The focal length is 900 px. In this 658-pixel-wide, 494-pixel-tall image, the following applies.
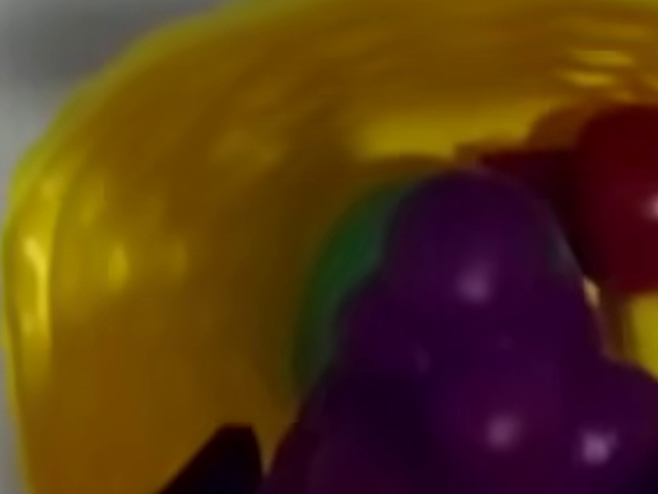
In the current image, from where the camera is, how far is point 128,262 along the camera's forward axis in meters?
0.219

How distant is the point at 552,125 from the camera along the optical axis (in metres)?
0.225

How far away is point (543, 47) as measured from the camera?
0.204 meters

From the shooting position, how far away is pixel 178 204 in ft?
0.737

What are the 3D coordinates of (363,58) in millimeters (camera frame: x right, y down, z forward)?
(8, -45, 212)

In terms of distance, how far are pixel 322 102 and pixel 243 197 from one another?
32 mm

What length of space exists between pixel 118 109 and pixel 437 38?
0.076m

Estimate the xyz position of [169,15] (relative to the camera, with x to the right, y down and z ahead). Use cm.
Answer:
(-5.5, -7.7, 29.1)

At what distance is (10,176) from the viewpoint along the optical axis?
32.0 cm

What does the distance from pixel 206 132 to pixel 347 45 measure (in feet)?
0.135

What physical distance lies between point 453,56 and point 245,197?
0.066 meters

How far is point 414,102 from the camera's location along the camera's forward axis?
0.230m

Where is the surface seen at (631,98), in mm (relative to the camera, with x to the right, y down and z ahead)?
(76, -37, 213)

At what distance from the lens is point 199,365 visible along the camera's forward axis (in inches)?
9.44

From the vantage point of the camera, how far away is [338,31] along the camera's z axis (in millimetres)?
200

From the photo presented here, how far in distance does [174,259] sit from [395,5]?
8.7 cm

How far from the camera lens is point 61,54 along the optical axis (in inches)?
12.09
